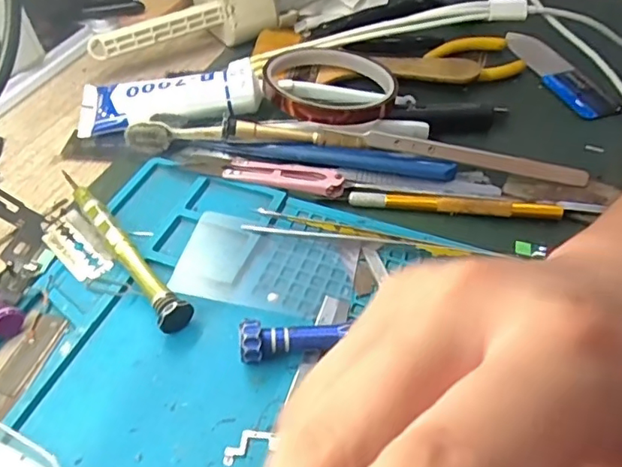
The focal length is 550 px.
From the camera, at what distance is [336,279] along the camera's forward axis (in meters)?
0.271

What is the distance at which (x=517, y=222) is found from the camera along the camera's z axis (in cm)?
30.0

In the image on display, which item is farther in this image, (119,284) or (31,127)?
(31,127)

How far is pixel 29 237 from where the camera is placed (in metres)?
0.279

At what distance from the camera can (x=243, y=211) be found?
299 mm

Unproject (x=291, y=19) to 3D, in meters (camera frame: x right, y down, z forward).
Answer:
(-0.015, -0.170, 0.427)

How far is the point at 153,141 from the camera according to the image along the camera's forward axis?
32.4 cm

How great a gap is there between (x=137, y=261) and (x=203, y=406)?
0.256 ft

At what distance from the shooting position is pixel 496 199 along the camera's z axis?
302 mm

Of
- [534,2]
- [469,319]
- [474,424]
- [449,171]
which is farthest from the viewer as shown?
[534,2]

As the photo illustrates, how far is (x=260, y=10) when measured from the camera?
0.411 metres

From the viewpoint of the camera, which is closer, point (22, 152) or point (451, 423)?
point (451, 423)

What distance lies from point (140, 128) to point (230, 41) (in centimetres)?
13.6

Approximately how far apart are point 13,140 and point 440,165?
270 millimetres

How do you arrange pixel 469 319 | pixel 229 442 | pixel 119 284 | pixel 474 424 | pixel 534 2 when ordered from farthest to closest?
pixel 534 2, pixel 119 284, pixel 229 442, pixel 469 319, pixel 474 424

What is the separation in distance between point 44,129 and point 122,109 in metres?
0.058

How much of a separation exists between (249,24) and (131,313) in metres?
0.253

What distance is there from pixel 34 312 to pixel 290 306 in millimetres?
117

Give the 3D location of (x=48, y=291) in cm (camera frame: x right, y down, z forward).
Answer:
(-12.4, 2.7, 26.0)

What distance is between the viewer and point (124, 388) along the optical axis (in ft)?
0.764

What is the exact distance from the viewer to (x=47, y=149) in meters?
0.344

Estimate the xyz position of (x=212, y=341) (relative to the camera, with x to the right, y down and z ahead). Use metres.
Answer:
(-0.044, 0.048, 0.246)

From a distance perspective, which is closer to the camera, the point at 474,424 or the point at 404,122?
the point at 474,424
